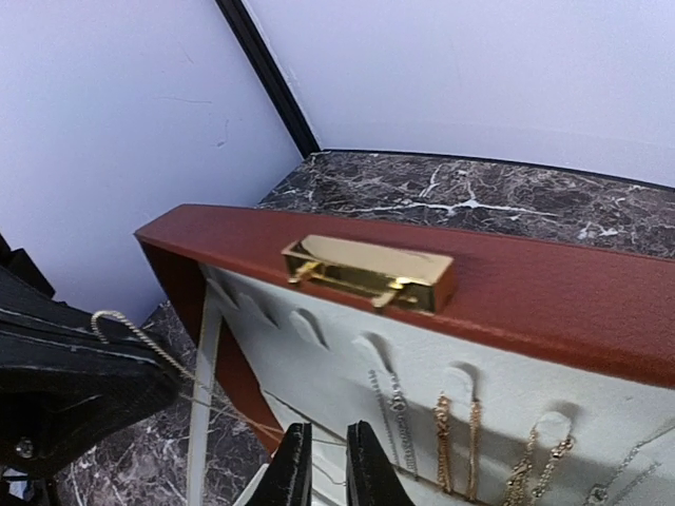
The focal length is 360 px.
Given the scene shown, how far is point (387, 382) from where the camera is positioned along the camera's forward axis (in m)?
0.103

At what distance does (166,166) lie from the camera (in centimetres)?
53.1

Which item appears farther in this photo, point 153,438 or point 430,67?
point 430,67

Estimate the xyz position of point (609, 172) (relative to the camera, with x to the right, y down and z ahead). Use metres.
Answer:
(0.344, -0.100, 0.342)

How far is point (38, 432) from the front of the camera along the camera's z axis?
0.249ft

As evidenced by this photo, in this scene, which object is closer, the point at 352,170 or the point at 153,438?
the point at 153,438

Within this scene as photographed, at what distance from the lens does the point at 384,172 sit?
0.516m

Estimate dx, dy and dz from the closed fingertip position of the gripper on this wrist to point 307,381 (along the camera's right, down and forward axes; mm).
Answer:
(-9, 1, 50)

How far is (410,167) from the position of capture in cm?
49.7

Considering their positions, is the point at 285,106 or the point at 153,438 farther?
the point at 285,106

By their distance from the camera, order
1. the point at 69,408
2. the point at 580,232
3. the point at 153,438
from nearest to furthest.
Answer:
the point at 69,408, the point at 580,232, the point at 153,438

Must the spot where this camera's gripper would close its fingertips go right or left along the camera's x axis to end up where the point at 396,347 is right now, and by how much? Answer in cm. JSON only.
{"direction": "right", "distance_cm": 1.7}

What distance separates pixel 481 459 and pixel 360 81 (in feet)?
1.748

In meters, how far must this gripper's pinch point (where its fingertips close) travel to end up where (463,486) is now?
0.066

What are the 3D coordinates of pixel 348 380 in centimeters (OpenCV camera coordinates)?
(0.7, 4.3, 11.9)

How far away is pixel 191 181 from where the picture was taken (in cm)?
57.0

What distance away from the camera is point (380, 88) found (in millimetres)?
499

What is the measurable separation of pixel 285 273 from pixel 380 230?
22 millimetres

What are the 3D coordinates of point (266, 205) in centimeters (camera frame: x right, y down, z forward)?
(-10.3, -8.2, 59.6)

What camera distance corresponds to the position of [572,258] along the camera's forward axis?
0.050m

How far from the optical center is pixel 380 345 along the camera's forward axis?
0.095 m

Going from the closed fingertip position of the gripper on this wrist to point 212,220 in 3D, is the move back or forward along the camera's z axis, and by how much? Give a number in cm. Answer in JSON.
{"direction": "forward", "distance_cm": 2.4}

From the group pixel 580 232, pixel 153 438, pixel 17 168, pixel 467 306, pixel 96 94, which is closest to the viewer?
pixel 467 306

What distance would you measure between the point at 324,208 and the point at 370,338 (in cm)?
42.5

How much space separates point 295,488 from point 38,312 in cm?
7.3

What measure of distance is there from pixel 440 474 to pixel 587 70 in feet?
1.309

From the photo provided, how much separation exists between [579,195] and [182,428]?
1.626ft
